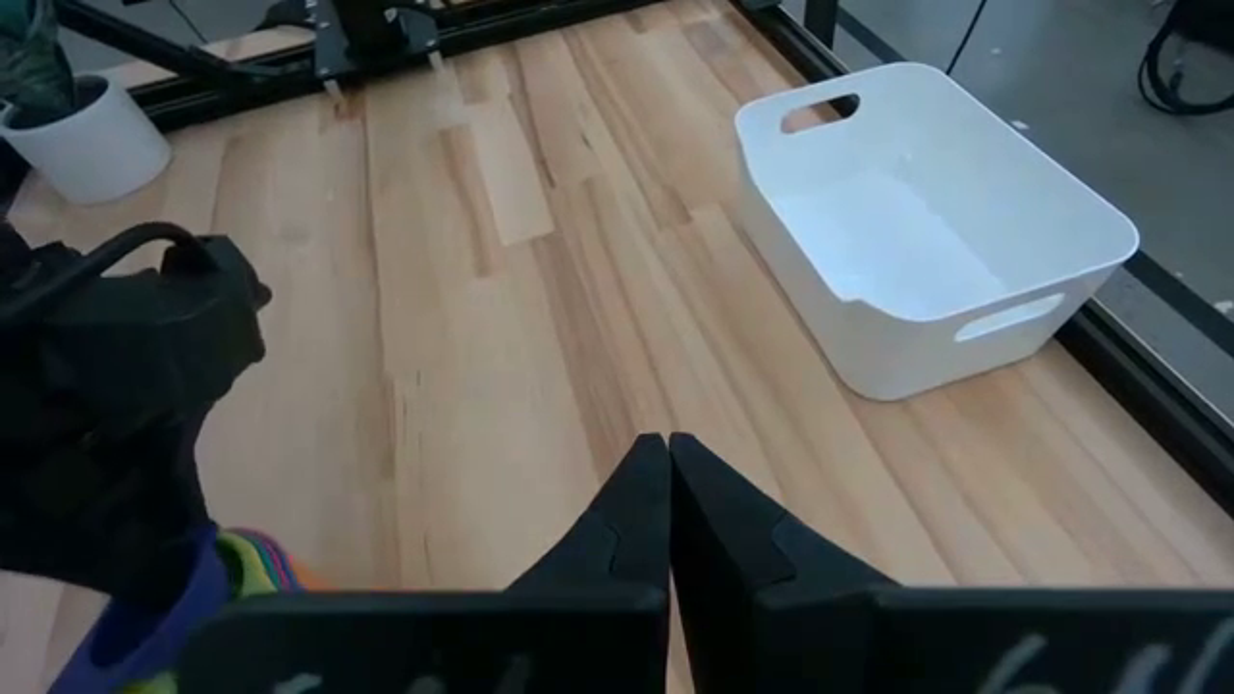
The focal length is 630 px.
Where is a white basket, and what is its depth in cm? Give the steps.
Location: (936, 240)
Endpoints: (781, 95), (1036, 350)
Size in the image = √((1036 − 781)² + (350 − 95)²) = 361 px
True size ≈ 21.3 cm
Distance = focal length × true size / size in the image = 630 × 21.3 / 361 = 37.2 cm
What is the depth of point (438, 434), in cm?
36.7
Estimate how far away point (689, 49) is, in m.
0.60
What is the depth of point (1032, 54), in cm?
196.4
